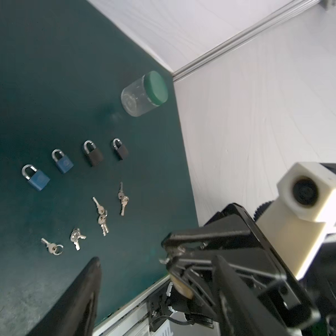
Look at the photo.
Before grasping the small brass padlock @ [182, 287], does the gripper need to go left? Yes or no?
no
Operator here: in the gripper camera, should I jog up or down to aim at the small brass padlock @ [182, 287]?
Down, in the image.
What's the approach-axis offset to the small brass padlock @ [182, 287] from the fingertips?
About 24 millimetres.
